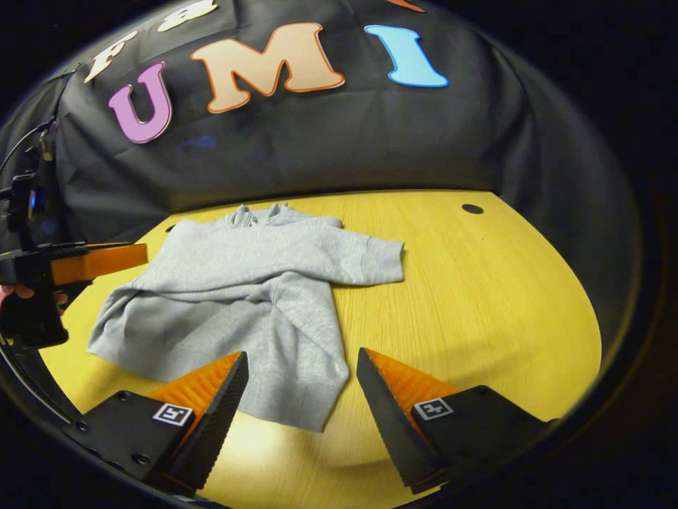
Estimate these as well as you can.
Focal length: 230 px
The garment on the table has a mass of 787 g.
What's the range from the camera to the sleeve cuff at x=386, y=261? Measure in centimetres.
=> Approximately 32.1 cm
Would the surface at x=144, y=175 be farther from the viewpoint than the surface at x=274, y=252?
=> Yes
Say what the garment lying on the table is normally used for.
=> Wearing on the upper body
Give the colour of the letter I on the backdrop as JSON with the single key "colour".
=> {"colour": "blue"}
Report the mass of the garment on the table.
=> The garment has a mass of 787 g.
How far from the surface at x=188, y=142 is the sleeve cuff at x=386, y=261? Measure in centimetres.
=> Approximately 66.0 cm
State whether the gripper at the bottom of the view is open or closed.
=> It is open
